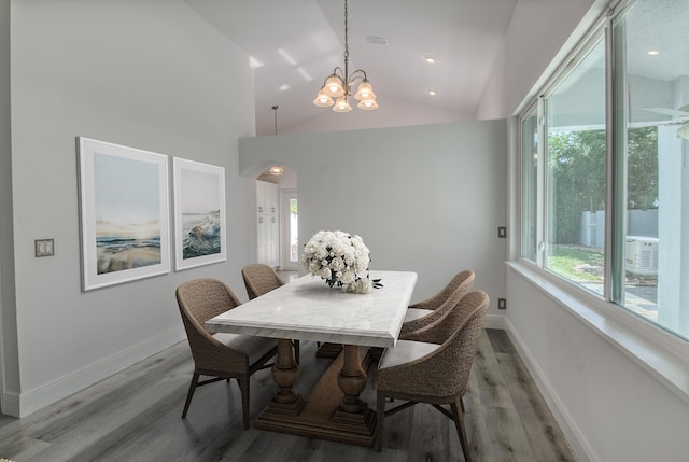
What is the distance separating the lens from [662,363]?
3.99ft

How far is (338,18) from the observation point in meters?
4.42

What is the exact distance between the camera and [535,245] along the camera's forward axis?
3258 mm

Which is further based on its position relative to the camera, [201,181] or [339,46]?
[339,46]

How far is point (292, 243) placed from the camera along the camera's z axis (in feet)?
29.3

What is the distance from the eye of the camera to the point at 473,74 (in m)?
5.23

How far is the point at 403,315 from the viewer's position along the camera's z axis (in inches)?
79.4

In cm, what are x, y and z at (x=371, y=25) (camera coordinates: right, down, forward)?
(32, -242, 431)

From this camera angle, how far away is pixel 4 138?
7.58 feet

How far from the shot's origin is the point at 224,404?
2449mm

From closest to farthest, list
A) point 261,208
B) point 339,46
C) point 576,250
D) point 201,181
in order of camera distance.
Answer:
point 576,250 → point 201,181 → point 339,46 → point 261,208

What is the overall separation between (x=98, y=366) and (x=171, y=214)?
57.2 inches

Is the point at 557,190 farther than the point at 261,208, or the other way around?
the point at 261,208

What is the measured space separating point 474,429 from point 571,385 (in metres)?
0.60

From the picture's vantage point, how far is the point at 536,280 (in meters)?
2.79

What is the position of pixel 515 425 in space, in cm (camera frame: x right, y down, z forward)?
(101, 116, 217)

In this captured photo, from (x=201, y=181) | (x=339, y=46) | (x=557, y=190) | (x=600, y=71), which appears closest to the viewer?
(x=600, y=71)

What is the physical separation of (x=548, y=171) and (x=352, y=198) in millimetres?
2269

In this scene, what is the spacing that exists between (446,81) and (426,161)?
84.7 inches

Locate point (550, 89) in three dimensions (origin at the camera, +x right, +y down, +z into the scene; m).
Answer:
(1.55, -1.06, 2.76)

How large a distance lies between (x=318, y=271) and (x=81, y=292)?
73.2 inches

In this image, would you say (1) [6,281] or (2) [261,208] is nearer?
(1) [6,281]

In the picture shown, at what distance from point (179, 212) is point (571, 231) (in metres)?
3.42
